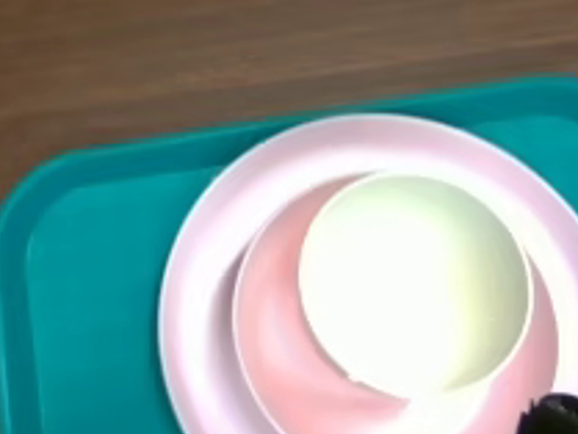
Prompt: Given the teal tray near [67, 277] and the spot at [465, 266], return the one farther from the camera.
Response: Probably the teal tray near [67, 277].

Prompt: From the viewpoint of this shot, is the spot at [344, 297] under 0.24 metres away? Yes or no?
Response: No

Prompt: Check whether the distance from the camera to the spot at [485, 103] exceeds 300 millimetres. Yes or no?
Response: Yes

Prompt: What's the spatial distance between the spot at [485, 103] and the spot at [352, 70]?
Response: About 6.2 centimetres apart.

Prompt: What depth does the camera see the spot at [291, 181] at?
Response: Roughly 40.4 centimetres from the viewpoint.

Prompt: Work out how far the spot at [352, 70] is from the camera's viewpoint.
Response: The spot at [352, 70] sits about 44.7 centimetres away.

